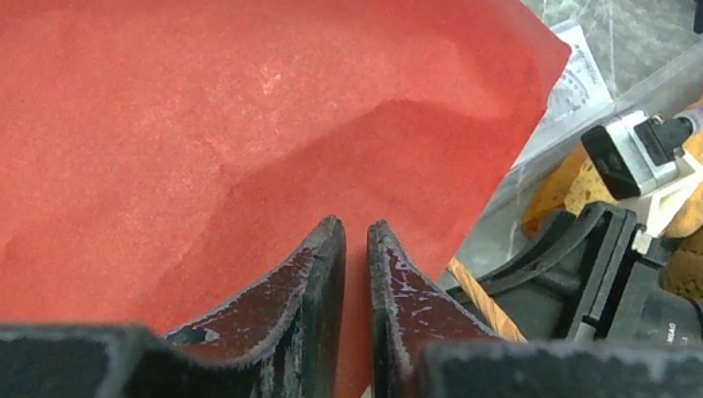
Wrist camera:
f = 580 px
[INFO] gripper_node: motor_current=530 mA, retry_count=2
Operator: Where along the depth axis is the spot near (702, 265), counting from the camera, in millimeters?
Robot: 425 mm or so.
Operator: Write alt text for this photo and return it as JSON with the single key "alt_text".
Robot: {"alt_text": "Two dark, worn gripper fingers over a large red sheet, with assorted objects on a grey surface at the right."}
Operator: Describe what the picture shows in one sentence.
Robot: A wrist-camera view shows two scuffed dark gripper fingers in front of a large red sheet, with black, silver and yellowish-brown items cluttered on the right side.
Operator: Give the depth of the spot at pixel (31, 96) relative to the camera. In millimeters, please.
Robot: Maybe 153 mm.
Operator: what is distance between the spot at pixel (441, 29) and the spot near (702, 265)
In millimeters, please.
Robot: It's about 351 mm.
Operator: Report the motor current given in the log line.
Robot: 530 mA
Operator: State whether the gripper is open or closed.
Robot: The gripper is slightly open, with a narrow gap between its fingertips.
Operator: Distance of the spot at pixel (636, 29) relative to the spot at pixel (31, 96), in millimeters?
Robot: My estimate is 477 mm.
